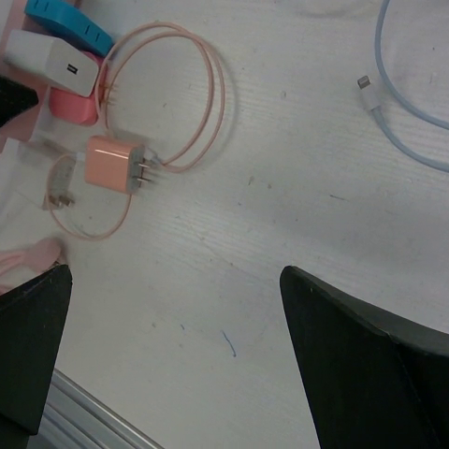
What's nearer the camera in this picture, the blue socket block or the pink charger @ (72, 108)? The blue socket block.
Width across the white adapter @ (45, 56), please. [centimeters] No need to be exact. 3cm.
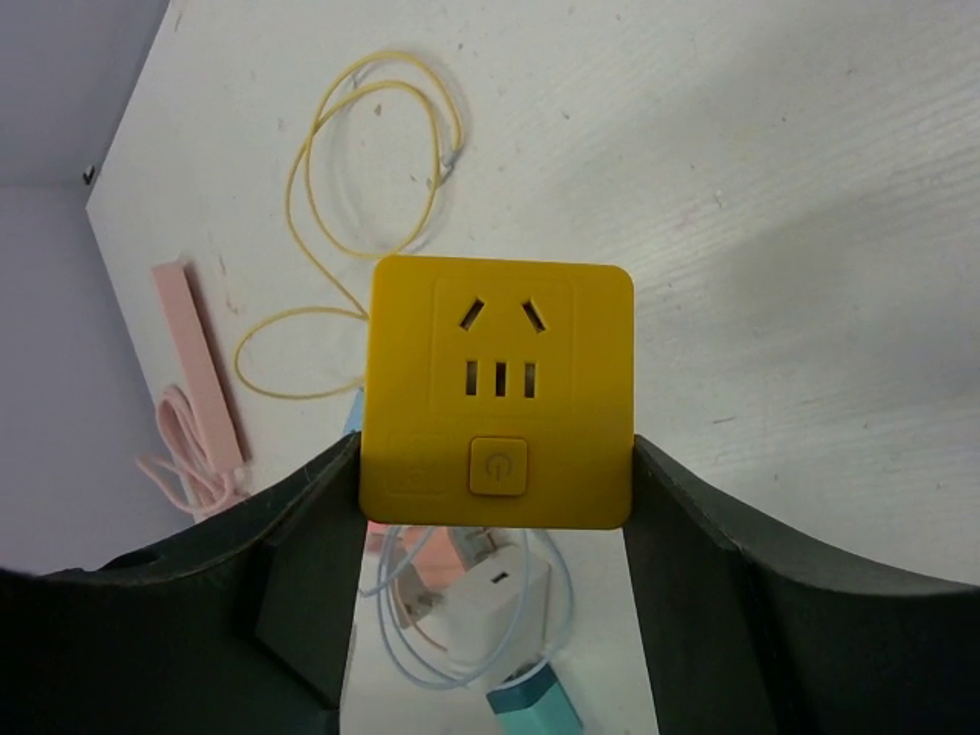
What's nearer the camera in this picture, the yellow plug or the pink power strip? The yellow plug.
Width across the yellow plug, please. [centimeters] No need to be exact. 6cm.
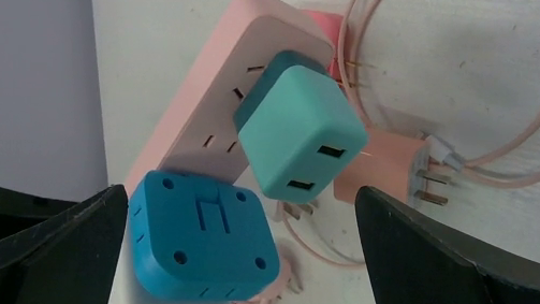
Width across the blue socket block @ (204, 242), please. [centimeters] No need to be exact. 6cm.
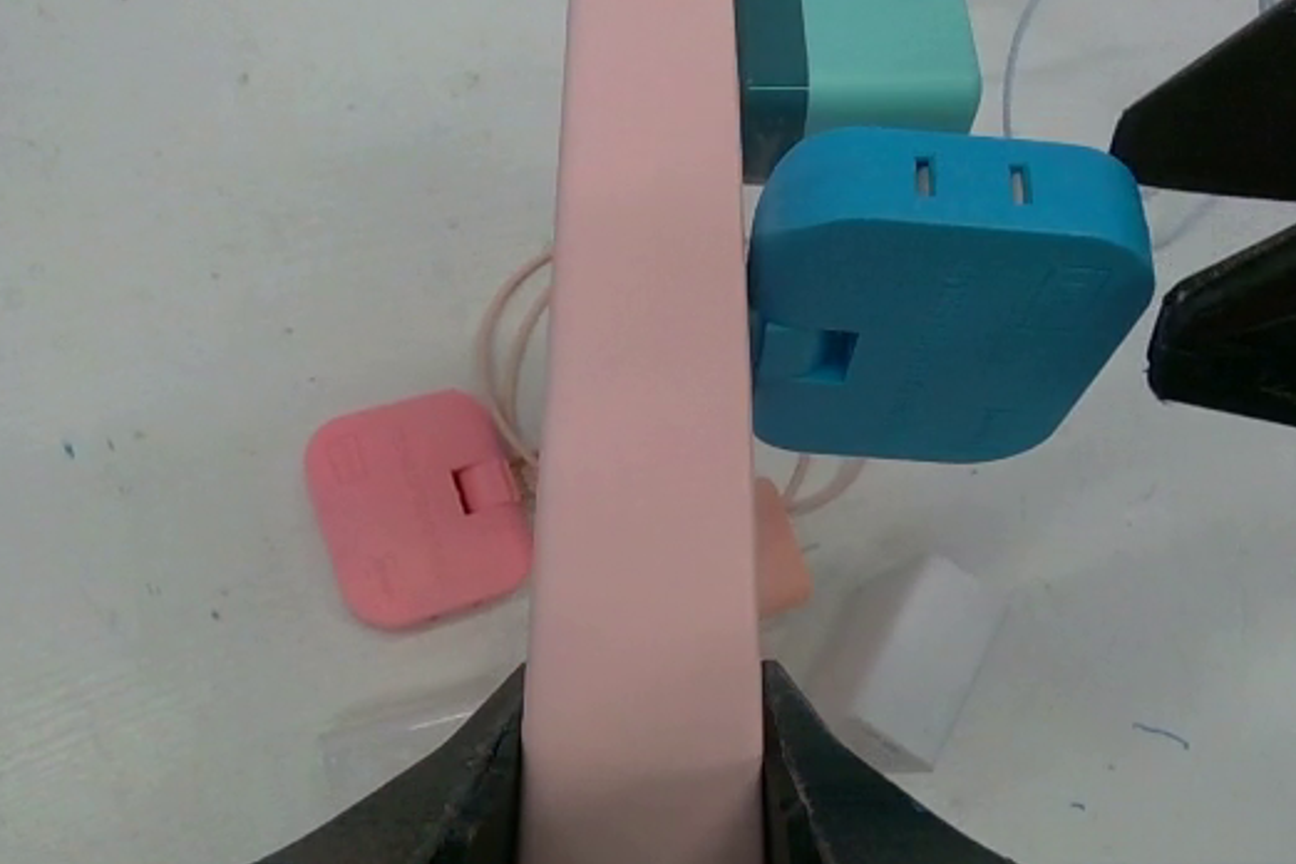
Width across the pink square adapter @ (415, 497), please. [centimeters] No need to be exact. 6cm.
